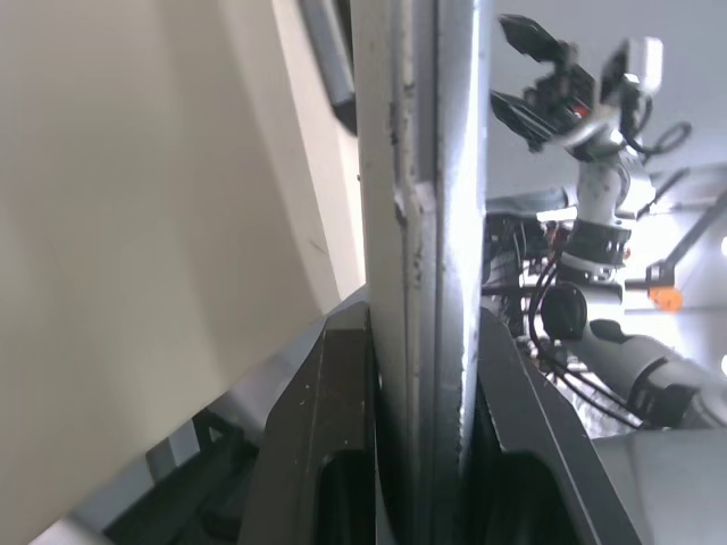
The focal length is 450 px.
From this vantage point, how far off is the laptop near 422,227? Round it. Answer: approximately 6 centimeters
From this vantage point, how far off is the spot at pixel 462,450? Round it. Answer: approximately 6 centimeters
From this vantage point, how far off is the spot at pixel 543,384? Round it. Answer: approximately 7 centimeters
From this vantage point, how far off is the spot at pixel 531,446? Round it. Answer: approximately 6 centimeters
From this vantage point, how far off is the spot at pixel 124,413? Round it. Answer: approximately 13 centimeters
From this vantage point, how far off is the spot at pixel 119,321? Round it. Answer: approximately 13 centimeters
